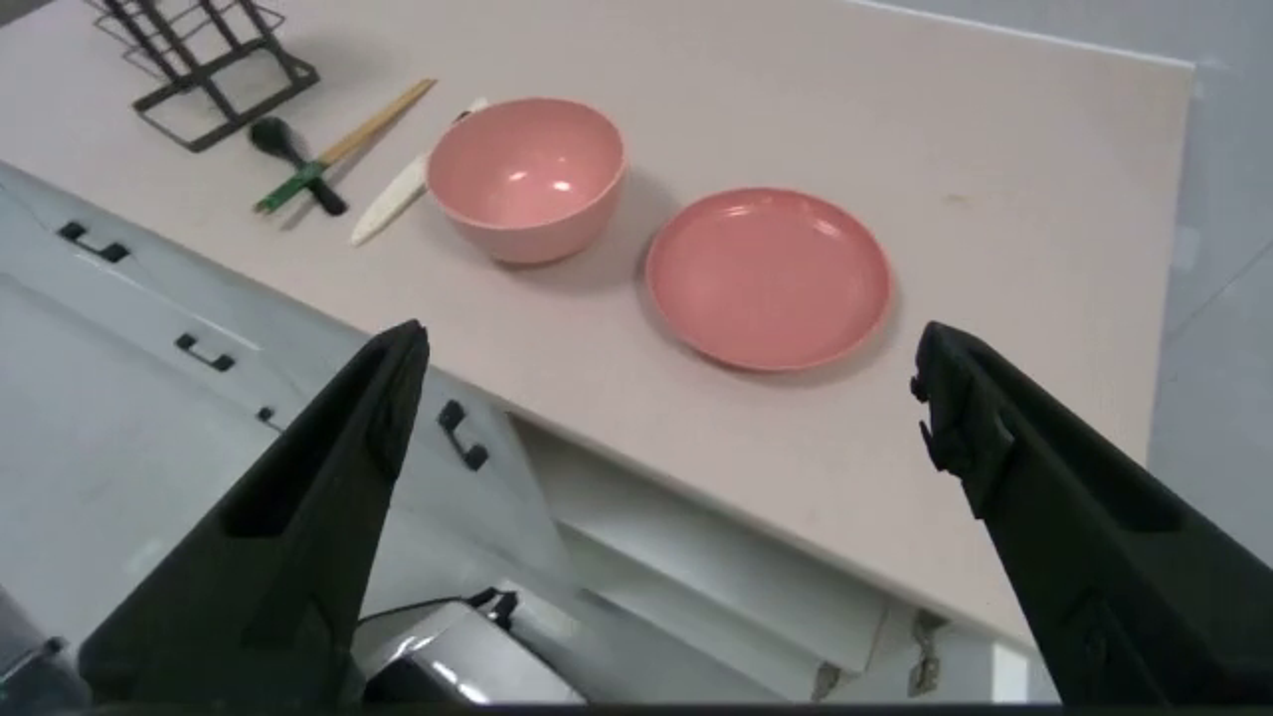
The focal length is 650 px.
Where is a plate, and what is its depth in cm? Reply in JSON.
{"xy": [766, 279], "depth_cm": 48.2}
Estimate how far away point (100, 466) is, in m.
1.36
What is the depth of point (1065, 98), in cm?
59.1
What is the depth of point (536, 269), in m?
0.50
